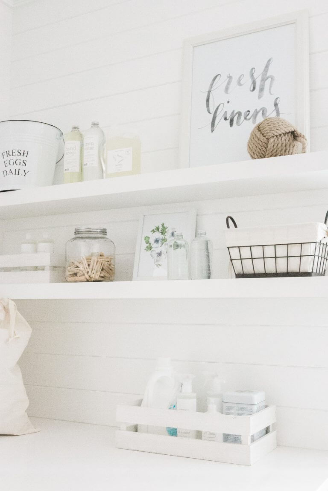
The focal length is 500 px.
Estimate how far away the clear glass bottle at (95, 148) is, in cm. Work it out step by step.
Edge pixels: (94, 122), (93, 180)
Real span ≈ 19.1 cm
Apparent span = sqrt((94 - 93)^2 + (180 - 122)^2) = 58 px
Distance from the camera = focal length * real span / apparent span = 500 * 19.1 / 58 = 164.7 cm
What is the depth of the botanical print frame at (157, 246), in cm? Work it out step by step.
Edge pixels: (164, 211), (164, 279)
Real span ≈ 22.5 cm
Apparent span = 279 - 211 = 68 px
Distance from the camera = focal length * real span / apparent span = 500 * 22.5 / 68 = 165.4 cm
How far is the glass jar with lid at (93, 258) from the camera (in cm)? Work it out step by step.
Edge pixels: (90, 227), (90, 282)
Real span ≈ 17.5 cm
Apparent span = 282 - 227 = 55 px
Distance from the camera = focal length * real span / apparent span = 500 * 17.5 / 55 = 159.1 cm
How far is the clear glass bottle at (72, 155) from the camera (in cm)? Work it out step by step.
Edge pixels: (73, 127), (72, 183)
Real span ≈ 18.9 cm
Apparent span = sqrt((73 - 72)^2 + (183 - 127)^2) = 56 px
Distance from the camera = focal length * real span / apparent span = 500 * 18.9 / 56 = 168.8 cm
